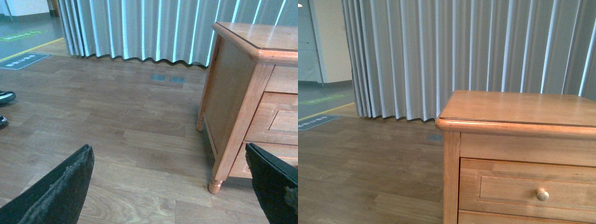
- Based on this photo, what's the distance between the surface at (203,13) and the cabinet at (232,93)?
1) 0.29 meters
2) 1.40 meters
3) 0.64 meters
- 2) 1.40 meters
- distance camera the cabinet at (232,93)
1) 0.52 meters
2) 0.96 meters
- 1) 0.52 meters
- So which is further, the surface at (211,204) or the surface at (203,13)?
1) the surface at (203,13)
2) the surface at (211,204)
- 1) the surface at (203,13)
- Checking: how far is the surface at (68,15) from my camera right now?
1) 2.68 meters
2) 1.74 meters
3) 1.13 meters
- 2) 1.74 meters
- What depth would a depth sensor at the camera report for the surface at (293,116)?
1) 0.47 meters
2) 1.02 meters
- 1) 0.47 meters
